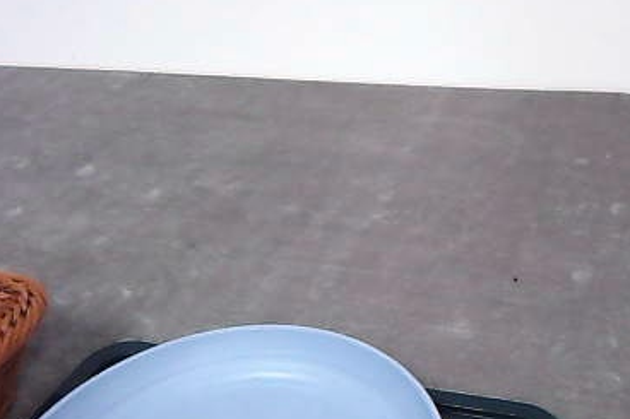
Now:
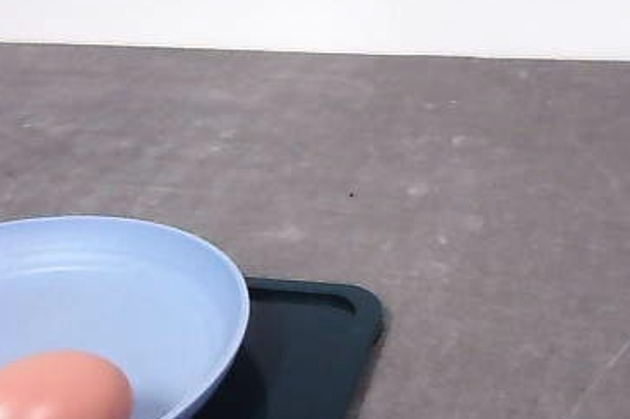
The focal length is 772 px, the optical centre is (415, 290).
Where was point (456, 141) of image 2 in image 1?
[614, 209]
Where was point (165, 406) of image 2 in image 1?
out of view
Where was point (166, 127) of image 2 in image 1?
[327, 187]
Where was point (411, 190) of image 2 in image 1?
[575, 275]
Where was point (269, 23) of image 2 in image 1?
[414, 58]
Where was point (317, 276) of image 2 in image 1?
[494, 384]
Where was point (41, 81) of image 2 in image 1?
[202, 125]
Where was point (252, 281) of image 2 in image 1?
[437, 396]
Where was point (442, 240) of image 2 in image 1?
[614, 343]
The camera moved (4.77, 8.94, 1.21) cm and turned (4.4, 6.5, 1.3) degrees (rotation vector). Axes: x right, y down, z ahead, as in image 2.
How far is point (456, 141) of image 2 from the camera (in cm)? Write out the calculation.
Match in image 1: (614, 209)
Lens distortion: small
Without the rotation = (614, 209) rotated by (-4.4, -6.5, -1.3) degrees = (521, 266)
Shift in y = 266 - 141 = 125 px
Pixels from centre = 266 - 290 = -24 px
Depth = (focal length · move down - pixels from centre · move ahead) / shift = (772 · 8.94 - (-24) · 1.21) / 125 = (6901.68 - (-29.04)) / 125 = 6930.72 / 125 = 55.4 cm
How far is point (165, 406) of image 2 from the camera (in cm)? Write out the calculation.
Match in image 1: out of view, so can't triangulate
Depth ≈ 30.6 cm
